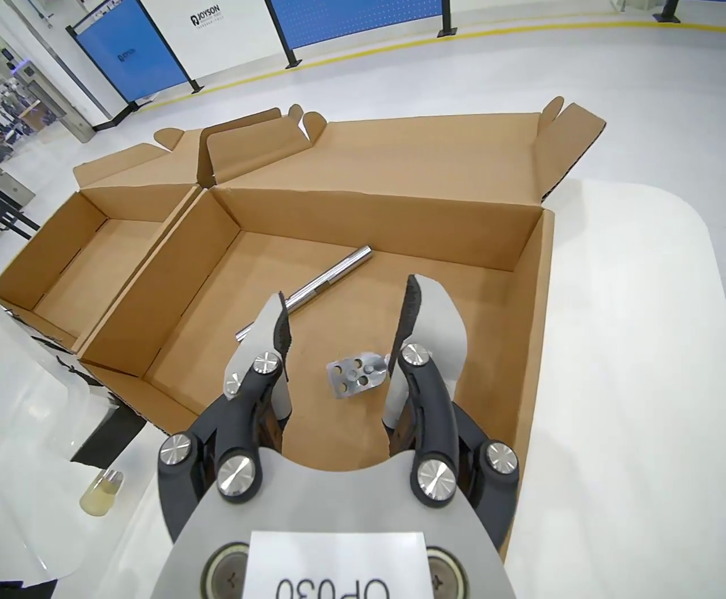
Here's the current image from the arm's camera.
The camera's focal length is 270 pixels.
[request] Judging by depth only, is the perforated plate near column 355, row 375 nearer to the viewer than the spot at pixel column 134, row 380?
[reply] Yes
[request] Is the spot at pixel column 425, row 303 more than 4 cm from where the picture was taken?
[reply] Yes
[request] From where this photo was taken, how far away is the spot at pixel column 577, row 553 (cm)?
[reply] Approximately 13.2 cm
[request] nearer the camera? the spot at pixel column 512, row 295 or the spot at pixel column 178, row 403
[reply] The spot at pixel column 512, row 295
